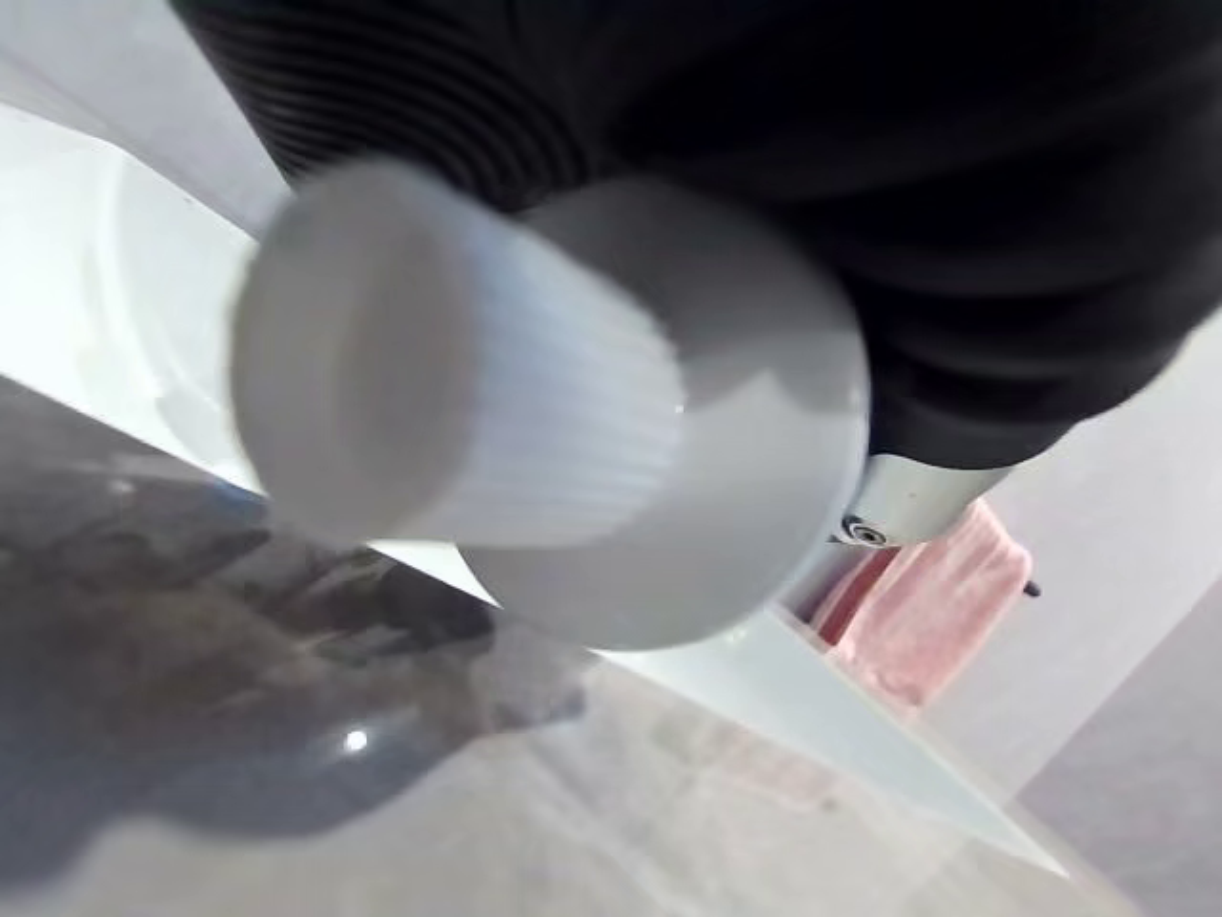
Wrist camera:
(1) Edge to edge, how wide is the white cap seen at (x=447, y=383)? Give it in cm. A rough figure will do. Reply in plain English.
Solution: The real width of the white cap seen at (x=447, y=383) is roughly 4 cm.
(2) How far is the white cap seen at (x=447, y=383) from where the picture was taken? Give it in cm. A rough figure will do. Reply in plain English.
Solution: Along the camera's viewing axis, the white cap seen at (x=447, y=383) is 7 cm out.
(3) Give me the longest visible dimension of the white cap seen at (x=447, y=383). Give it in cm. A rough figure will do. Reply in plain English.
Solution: Measured along its longest side, the white cap seen at (x=447, y=383) is about 6 cm.
